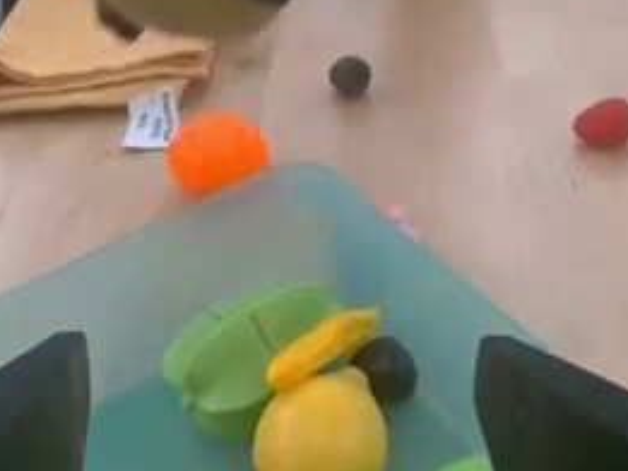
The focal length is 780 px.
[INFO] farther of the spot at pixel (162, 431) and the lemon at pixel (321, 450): The spot at pixel (162, 431).
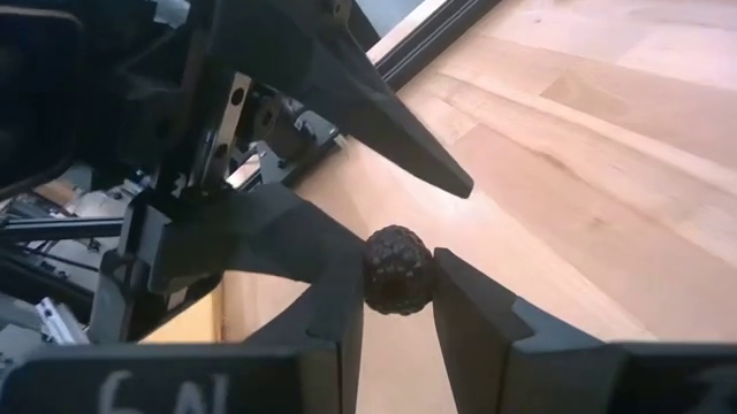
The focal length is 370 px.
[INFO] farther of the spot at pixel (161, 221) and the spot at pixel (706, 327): The spot at pixel (706, 327).
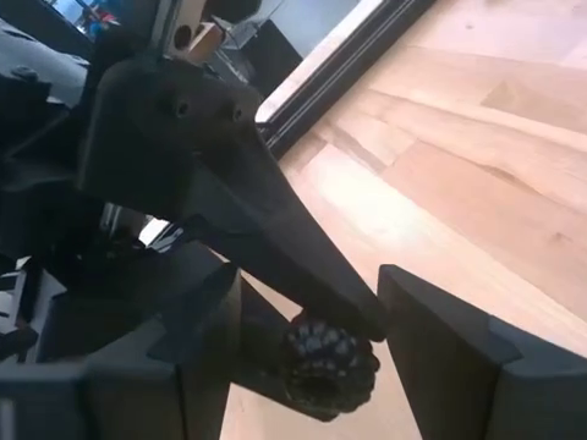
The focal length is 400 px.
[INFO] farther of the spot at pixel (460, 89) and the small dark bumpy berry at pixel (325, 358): The spot at pixel (460, 89).
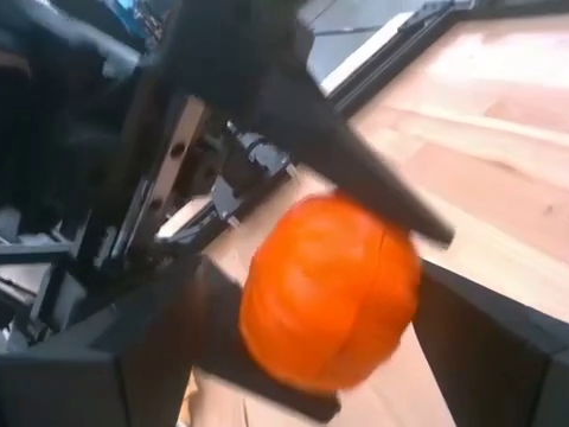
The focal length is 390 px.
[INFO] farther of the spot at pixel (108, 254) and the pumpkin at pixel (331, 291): The spot at pixel (108, 254).
